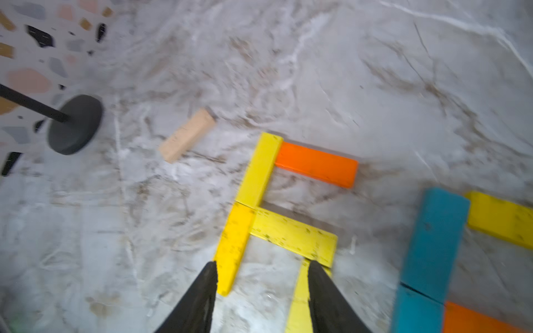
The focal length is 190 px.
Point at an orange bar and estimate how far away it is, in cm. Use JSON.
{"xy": [334, 169], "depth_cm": 20.8}
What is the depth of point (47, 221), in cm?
31.2
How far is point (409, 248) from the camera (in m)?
0.174
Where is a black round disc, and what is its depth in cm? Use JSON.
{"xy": [71, 134], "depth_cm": 33.7}
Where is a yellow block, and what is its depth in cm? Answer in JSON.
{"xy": [298, 237], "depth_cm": 19.6}
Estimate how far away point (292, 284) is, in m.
0.198
